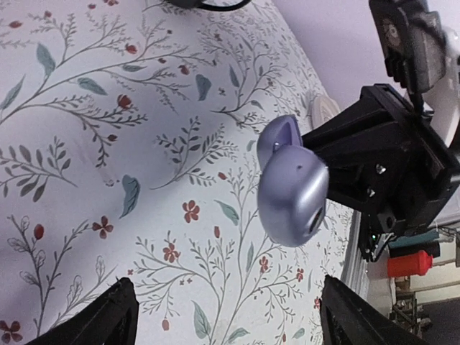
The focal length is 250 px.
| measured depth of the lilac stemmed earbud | 9.4 cm |
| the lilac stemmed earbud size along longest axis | 6.3 cm |
